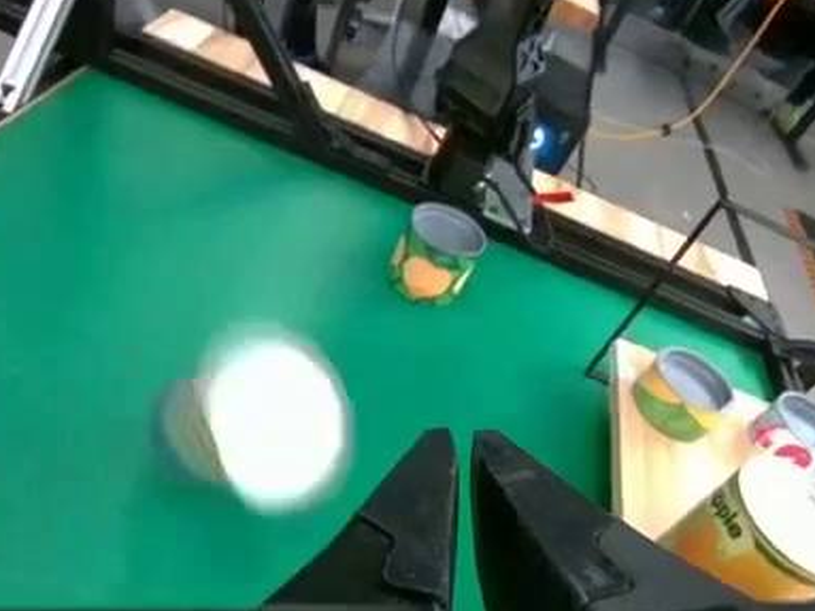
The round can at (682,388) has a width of 6.1 cm.
